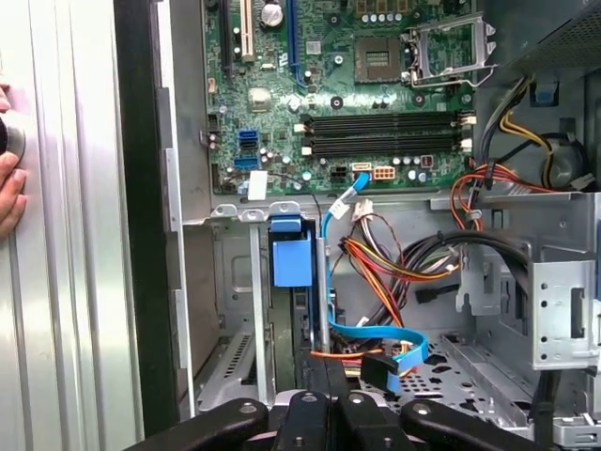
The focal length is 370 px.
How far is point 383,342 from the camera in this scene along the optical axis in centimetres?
29.7

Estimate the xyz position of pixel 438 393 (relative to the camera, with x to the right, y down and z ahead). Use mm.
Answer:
(99, 117, 266)

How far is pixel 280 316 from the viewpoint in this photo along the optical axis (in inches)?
8.59

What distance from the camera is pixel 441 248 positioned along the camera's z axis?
0.345 metres

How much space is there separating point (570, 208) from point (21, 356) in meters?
0.500

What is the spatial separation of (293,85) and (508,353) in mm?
296

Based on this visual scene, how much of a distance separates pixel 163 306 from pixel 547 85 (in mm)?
383

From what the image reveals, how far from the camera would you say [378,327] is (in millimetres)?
254

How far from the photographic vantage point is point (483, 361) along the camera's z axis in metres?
0.319

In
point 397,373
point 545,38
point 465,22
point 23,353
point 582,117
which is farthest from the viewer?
point 23,353

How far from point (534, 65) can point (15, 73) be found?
47.6cm

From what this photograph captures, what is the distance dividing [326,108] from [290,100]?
0.034 meters

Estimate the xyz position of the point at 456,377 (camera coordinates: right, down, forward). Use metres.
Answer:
(0.122, 0.115, 0.289)

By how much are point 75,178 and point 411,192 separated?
33.3 cm

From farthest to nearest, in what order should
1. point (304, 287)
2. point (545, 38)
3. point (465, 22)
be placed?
point (465, 22), point (545, 38), point (304, 287)

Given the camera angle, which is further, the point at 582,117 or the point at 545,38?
the point at 582,117

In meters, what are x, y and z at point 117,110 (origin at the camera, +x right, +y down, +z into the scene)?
(-0.180, -0.118, 0.364)

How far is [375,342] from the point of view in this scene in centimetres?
29.9

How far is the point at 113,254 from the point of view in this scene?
0.373 meters

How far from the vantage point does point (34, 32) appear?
36.0 cm

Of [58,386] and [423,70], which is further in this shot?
[58,386]

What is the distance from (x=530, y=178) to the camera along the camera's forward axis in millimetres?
353

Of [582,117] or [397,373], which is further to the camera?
[582,117]
